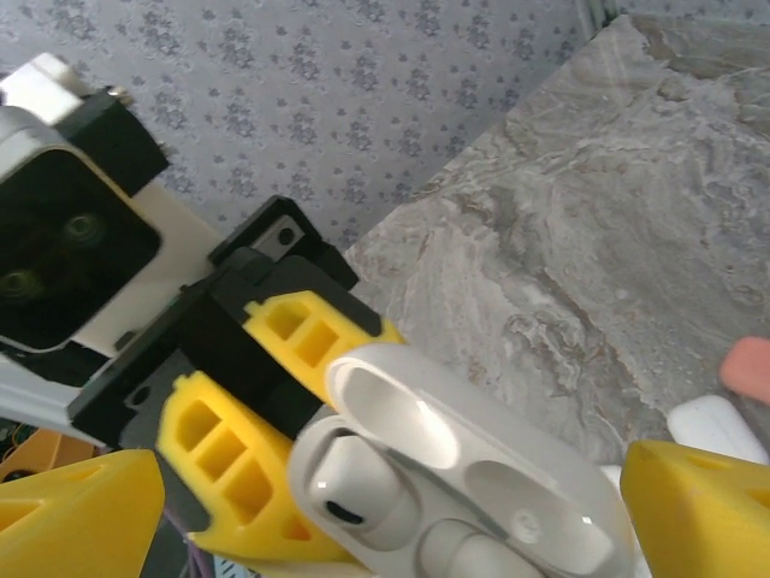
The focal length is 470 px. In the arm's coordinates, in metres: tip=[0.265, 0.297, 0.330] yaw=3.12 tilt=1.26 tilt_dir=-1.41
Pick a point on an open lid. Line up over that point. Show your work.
Open lid: at (481, 452)
Going straight down, the gripper lands at: (391, 467)
Offset right in the picture ≈ 0.022 m
Offset up in the picture ≈ -0.006 m (measured parallel to the ground, though from here the point appears above the landing spot)
Picture right, in the arm's axes = (cos(yaw), sin(yaw)) = (cos(3.12), sin(3.12)) = (-1.000, 0.022)
Picture up, in the arm's axes = (-sin(yaw), cos(yaw)) = (-0.022, -1.000)
Move = offset right × picture right + offset up × picture up = 0.022 × (-1.000, 0.022) + (-0.006) × (-0.022, -1.000) = (-0.022, 0.006) m
New position = tip + move = (0.265, 0.297) + (-0.022, 0.006) = (0.243, 0.303) m
Length of the move = √((-0.022)² + 0.006²) = 0.023 m
Lined up before the move (within 0.02 m)? 0.023 ≥ 0.02, so no
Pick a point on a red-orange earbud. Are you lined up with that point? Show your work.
Red-orange earbud: at (748, 367)
Going straight down, the gripper lands at: (391, 467)
Offset right in the picture ≈ 0.125 m
Offset up in the picture ≈ 0.146 m
Picture right, in the arm's axes = (cos(yaw), sin(yaw)) = (cos(3.12), sin(3.12)) = (-1.000, 0.022)
Picture up, in the arm's axes = (-sin(yaw), cos(yaw)) = (-0.022, -1.000)
Move = offset right × picture right + offset up × picture up = 0.125 × (-1.000, 0.022) + 0.146 × (-0.022, -1.000) = (-0.128, -0.143) m
New position = tip + move = (0.265, 0.297) + (-0.128, -0.143) = (0.137, 0.154) m
Length of the move = √((-0.128)² + (-0.143)²) = 0.192 m
Lined up (within 0.02 m)? 0.192 ≥ 0.02, so no
